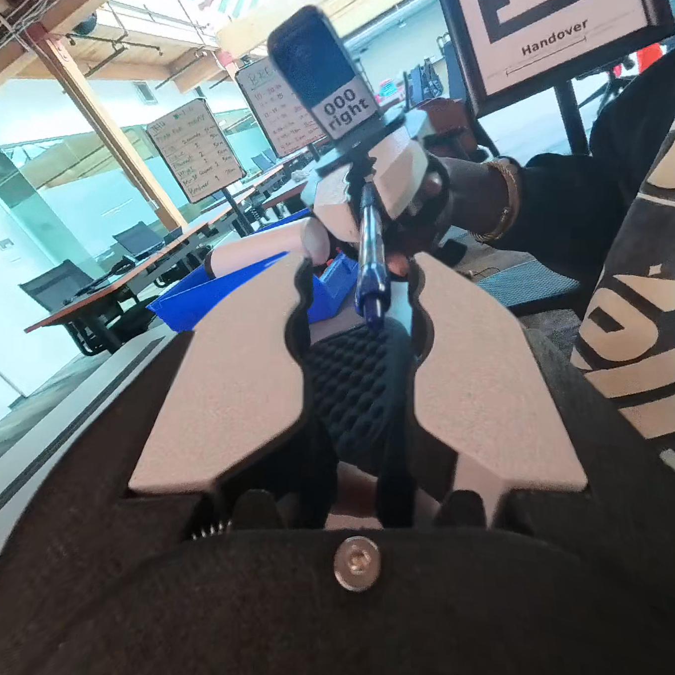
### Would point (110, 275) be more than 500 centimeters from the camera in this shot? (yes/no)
no

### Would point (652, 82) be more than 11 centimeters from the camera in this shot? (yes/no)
yes

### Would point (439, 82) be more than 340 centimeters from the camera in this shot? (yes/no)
yes

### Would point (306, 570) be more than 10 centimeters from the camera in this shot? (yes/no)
no

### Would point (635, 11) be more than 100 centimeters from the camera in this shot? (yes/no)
no

